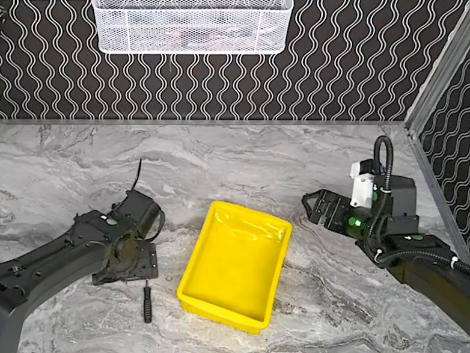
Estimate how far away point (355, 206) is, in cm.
80.6
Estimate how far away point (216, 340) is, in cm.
86.9
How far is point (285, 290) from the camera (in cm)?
93.5
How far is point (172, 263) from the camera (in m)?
0.975
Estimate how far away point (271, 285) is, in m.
0.864
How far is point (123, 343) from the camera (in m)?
0.866
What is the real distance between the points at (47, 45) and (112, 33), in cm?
26.8
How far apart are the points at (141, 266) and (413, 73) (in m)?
0.856
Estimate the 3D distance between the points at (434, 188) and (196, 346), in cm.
75.4
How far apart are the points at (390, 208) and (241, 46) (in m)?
0.437
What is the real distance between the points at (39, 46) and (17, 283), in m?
0.760
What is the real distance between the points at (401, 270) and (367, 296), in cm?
31.2
